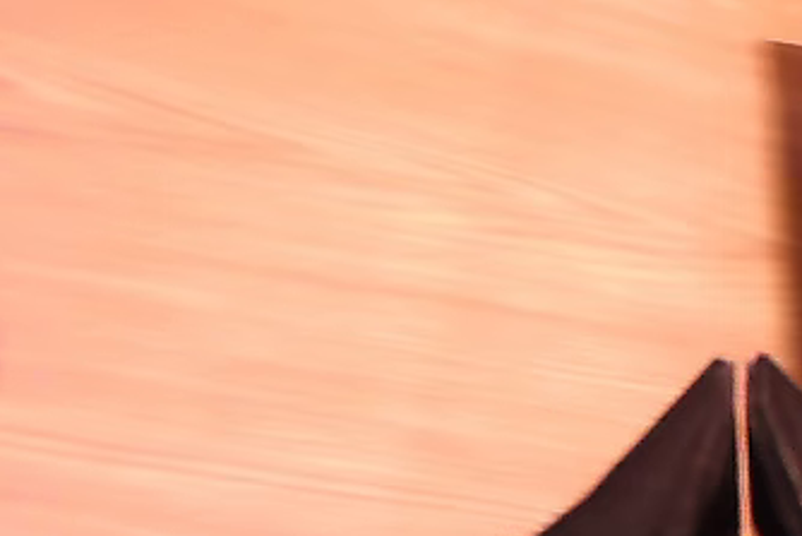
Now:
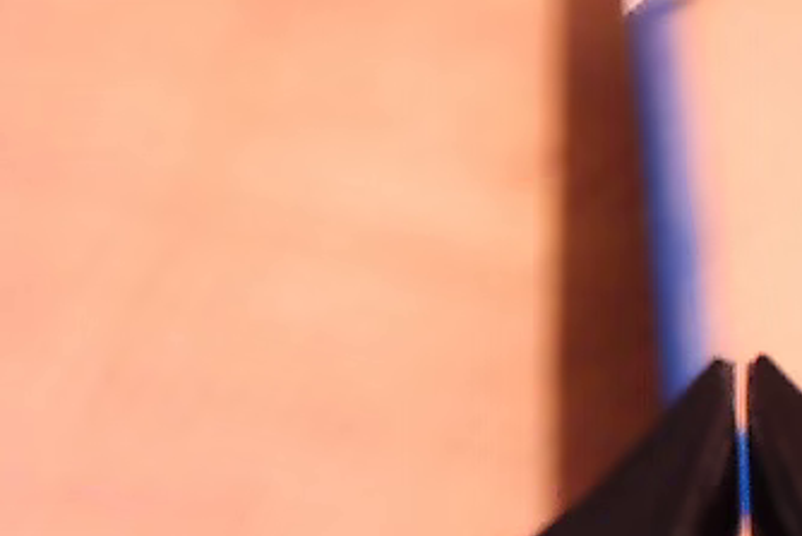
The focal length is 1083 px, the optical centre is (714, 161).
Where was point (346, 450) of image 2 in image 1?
hidden
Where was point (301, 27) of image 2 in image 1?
[558, 133]
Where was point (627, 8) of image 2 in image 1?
out of view
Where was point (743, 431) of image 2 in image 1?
on the gripper
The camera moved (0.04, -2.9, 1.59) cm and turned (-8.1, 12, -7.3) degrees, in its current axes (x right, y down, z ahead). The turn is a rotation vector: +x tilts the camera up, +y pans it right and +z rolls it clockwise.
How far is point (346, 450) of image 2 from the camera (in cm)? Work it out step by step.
Same point in image 1: hidden, so can't triangulate
Depth by eye ~ 22.8 cm
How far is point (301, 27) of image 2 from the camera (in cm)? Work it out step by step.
Same point in image 1: (558, 133)
Lens distortion: small
Corrected for the turn = (558, 133) rotated by (8.1, -12, 7.3) degrees = (327, -64)
Disparity in y = -64 - 27 = -91 px
Pixels from centre = -64 - 161 = -225 px
Depth = (focal length * move down - pixels from centre * move ahead) / disparity = (1083 * (-2.9) - (-225) * 1.59) / (-91) = (-3140.7 - (-357.75)) / (-91) = -2782.95 / (-91) = 30.6 cm
